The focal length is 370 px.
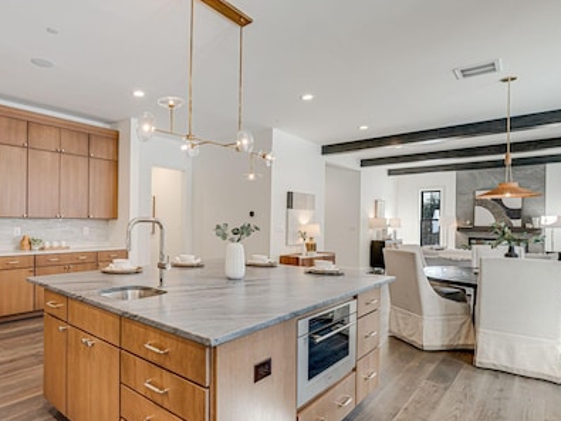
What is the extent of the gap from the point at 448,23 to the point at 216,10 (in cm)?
177

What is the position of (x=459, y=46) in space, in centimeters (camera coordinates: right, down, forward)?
(148, -140, 359)

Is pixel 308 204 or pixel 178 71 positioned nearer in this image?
pixel 178 71

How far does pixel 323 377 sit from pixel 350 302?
470mm

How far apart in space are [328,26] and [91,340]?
280 cm

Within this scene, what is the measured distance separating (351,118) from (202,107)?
225cm

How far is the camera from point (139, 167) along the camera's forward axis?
598cm

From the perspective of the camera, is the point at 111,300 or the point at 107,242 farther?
the point at 107,242

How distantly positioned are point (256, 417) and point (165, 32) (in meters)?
2.84

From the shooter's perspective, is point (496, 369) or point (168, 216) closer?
point (496, 369)

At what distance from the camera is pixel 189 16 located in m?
2.75

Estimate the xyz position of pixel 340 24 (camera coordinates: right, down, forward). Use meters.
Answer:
(0.42, -1.42, 3.05)

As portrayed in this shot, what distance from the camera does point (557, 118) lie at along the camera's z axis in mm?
5857

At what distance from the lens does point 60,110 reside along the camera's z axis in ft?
15.5

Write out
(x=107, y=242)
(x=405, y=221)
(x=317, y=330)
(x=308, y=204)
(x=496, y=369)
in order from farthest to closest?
(x=405, y=221)
(x=308, y=204)
(x=107, y=242)
(x=496, y=369)
(x=317, y=330)

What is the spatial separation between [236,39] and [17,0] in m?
1.64

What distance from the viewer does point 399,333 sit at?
13.5 feet

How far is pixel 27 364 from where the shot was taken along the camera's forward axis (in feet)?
8.91

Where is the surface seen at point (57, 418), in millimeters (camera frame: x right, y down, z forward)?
(-1375, 1287, 2024)

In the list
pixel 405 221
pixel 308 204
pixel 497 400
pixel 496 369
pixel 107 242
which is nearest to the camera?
pixel 497 400

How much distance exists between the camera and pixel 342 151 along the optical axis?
24.8 ft

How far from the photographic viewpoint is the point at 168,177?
7.55 meters

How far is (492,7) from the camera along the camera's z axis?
2.98 m
